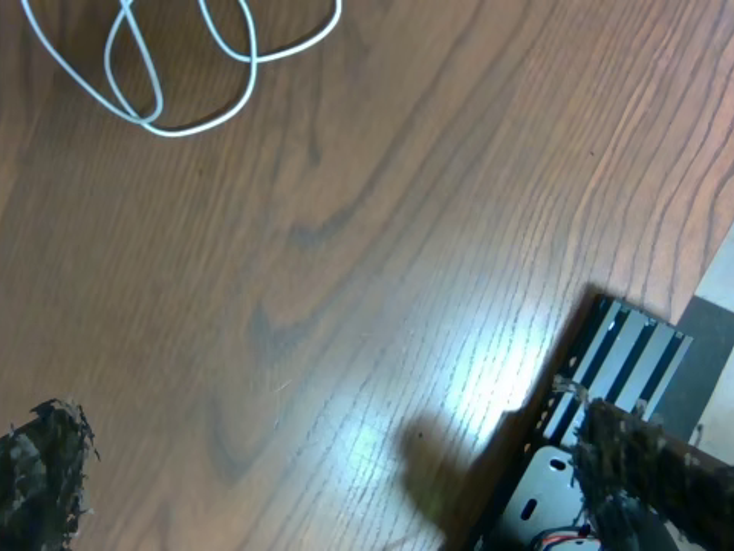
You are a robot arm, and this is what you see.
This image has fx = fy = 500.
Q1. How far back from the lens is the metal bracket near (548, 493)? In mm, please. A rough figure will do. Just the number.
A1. 332

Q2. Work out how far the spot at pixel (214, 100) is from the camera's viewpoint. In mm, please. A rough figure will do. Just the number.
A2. 312

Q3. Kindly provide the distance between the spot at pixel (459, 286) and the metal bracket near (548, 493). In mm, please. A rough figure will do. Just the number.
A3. 144

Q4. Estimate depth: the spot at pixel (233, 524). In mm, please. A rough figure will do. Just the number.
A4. 346

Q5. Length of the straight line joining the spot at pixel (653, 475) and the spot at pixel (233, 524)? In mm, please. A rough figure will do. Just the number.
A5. 336

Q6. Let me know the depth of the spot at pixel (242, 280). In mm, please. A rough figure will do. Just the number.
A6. 327

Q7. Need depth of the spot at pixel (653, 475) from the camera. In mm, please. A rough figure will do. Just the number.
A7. 77

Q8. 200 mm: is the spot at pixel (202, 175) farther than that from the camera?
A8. yes

